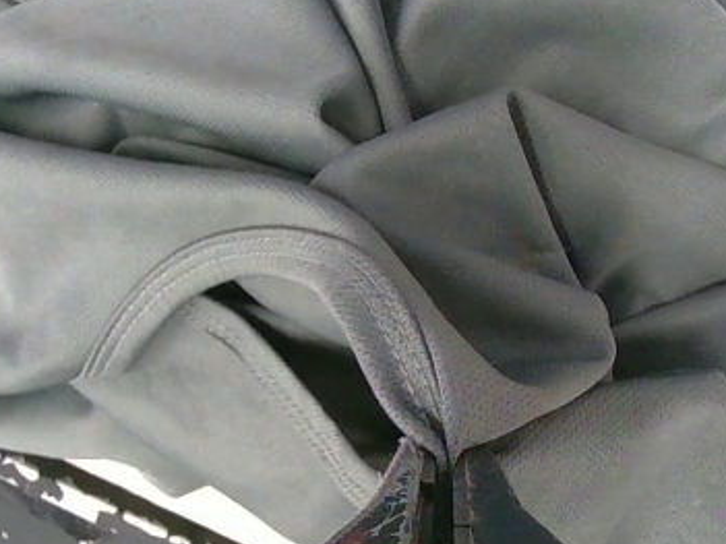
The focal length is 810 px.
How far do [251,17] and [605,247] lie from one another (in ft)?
0.347

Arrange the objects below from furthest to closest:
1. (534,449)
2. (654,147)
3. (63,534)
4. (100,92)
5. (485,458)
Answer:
(63,534)
(100,92)
(654,147)
(534,449)
(485,458)

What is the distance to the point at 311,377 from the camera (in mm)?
195

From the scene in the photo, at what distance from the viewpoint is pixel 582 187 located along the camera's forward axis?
194 millimetres

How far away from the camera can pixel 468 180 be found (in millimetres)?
188

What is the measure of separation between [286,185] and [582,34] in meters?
0.082

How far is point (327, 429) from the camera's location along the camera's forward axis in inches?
7.40

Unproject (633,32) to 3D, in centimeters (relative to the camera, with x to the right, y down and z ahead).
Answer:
(6.6, -5.8, 19.4)

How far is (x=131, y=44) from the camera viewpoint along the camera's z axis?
21.8cm

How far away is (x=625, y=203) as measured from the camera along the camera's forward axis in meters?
0.193

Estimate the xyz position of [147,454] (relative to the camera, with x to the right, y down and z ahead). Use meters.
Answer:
(-0.070, 0.060, 0.273)

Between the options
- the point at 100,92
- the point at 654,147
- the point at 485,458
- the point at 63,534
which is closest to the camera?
the point at 485,458

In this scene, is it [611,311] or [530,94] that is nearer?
[530,94]

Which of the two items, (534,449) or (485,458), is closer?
(485,458)

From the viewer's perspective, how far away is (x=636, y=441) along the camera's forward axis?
0.589 ft

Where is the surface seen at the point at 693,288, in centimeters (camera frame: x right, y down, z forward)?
(8.6, 0.4, 20.3)

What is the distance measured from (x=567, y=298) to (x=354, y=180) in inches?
2.17

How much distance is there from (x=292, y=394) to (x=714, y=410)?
101 mm

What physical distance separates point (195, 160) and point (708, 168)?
127 millimetres

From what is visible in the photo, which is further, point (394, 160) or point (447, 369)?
point (394, 160)

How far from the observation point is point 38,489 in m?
0.334

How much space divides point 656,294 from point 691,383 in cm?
2.7

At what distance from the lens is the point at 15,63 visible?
8.85 inches
